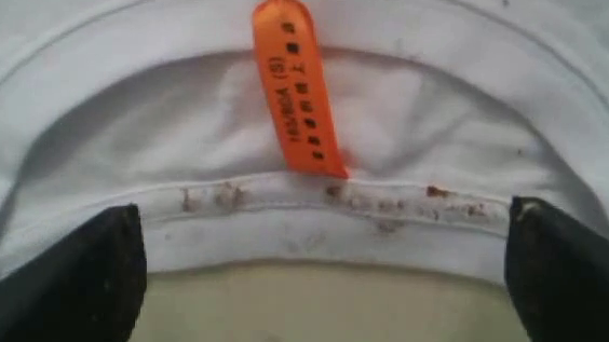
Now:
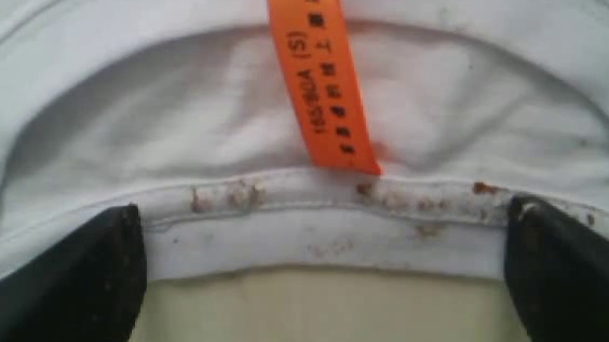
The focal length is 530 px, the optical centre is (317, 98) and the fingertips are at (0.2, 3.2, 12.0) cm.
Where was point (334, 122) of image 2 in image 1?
[307, 132]
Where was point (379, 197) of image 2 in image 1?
[346, 198]
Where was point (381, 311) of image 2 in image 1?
[349, 301]
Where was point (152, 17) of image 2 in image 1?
[155, 43]
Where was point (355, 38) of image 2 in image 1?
[328, 62]
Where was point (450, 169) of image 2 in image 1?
[407, 175]
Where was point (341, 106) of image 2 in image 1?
[313, 118]
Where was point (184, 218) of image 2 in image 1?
[175, 216]
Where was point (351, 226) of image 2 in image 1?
[322, 224]
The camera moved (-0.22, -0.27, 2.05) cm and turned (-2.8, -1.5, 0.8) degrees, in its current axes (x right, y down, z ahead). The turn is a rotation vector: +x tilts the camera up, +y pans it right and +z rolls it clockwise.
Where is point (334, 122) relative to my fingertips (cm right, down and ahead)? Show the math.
Same point in image 1: (307, 132)
Lens distortion: small
Without the rotation = (307, 132) rotated by (2.8, 1.5, -0.8) degrees = (321, 106)
Shift in y = 106 - 122 = -16 px
Pixels from centre = 106 - 98 = 8 px
Depth = (focal length × move down - pixels from centre × move ahead) / shift = (530 × (-0.27) - 8 × 2.05) / (-16) = (-143.1 - 16.4) / (-16) = -159.5 / (-16) = 10.0 cm
Right of the camera = (x - centre x) × depth / focal length = (334 - 317) × 10.0 / 530 = 0.3 cm
Down from the camera = (y - centre y) × depth / focal length = (122 - 98) × 10.0 / 530 = 0.5 cm
Offset = (right, down, depth) - fingertips = (0.3, 0.5, 10.0) - (0.2, 3.2, 12.0) = (0.1, -2.7, -2.0) cm
Between the fingers? no
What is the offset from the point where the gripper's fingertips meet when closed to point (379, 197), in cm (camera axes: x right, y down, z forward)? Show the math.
Same point in image 1: (346, 198)
Lens distortion: small
Without the rotation = (346, 198) rotated by (2.8, 1.5, -0.8) degrees = (361, 171)
Shift in y = 171 - 197 = -26 px
Pixels from centre = 171 - 98 = 73 px
Depth = (focal length × move down - pixels from centre × move ahead) / shift = (530 × (-0.27) - 73 × 2.05) / (-26) = (-143.1 - 149.65) / (-26) = -292.75 / (-26) = 11.3 cm
Right of the camera = (x - centre x) × depth / focal length = (379 - 317) × 11.3 / 530 = 1.3 cm
Down from the camera = (y - centre y) × depth / focal length = (197 - 98) × 11.3 / 530 = 2.1 cm
Offset = (right, down, depth) - fingertips = (1.3, 2.1, 11.3) - (0.2, 3.2, 12.0) = (1.1, -1.1, -0.7) cm
Between the fingers? maybe
